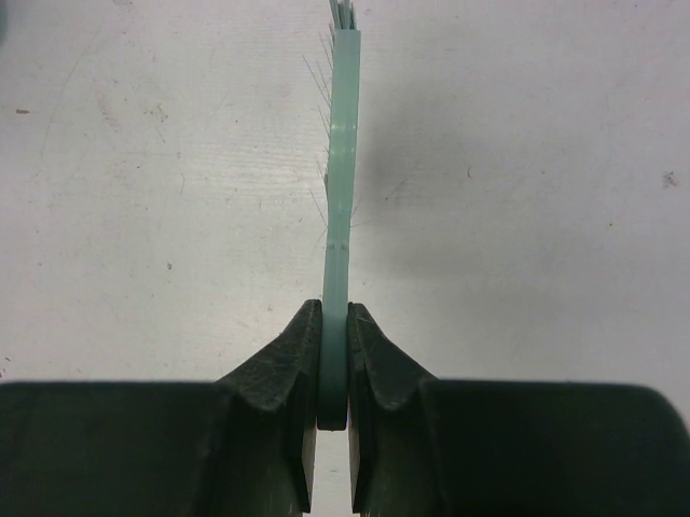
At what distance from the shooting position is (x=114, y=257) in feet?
1.195

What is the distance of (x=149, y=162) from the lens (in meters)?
0.352

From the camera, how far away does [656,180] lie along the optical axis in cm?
30.9

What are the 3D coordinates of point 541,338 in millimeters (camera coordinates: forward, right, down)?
(330, 155, 64)

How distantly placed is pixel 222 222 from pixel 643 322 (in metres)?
0.339

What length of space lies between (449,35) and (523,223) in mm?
153

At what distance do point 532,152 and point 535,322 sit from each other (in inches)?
5.14

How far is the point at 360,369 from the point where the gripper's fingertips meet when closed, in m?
0.063

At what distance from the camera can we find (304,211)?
34.2cm

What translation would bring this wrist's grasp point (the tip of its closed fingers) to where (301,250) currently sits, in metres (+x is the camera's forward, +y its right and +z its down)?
(0.196, -0.031, -0.024)

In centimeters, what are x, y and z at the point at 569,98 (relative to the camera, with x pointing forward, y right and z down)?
(31.1, 16.8, -11.7)

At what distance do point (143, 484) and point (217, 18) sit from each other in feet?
1.241

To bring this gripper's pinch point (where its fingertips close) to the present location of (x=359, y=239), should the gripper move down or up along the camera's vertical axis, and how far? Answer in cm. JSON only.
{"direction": "up", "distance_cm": 3.3}

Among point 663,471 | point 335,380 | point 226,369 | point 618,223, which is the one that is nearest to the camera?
point 663,471

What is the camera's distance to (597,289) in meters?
0.321

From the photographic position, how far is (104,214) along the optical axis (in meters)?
0.362

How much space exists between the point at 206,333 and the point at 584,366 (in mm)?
308

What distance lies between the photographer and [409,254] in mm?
335

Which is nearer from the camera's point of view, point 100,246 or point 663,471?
point 663,471

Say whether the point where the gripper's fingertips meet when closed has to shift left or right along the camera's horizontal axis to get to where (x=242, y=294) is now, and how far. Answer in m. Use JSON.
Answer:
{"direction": "left", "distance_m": 0.081}

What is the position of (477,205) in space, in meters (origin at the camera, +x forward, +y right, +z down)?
(0.326, 0.103, -0.040)

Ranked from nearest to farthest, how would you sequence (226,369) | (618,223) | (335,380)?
(335,380), (618,223), (226,369)

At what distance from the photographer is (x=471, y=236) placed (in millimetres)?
328

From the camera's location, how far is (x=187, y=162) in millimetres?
349

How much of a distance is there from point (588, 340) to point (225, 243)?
11.72 inches

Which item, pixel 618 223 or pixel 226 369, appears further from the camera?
pixel 226 369

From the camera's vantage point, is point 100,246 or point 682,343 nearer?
point 682,343
